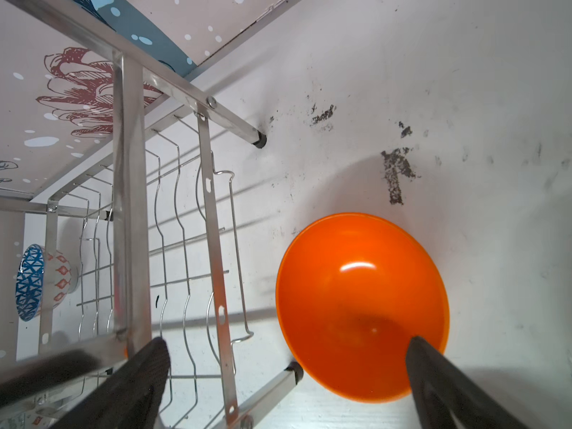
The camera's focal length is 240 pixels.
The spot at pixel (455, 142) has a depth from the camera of 19 cm.
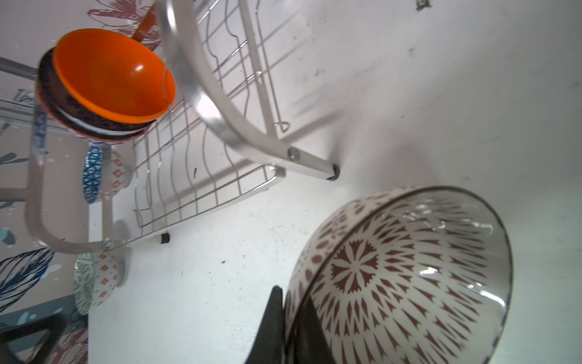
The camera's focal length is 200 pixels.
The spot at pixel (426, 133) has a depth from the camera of 16 cm.
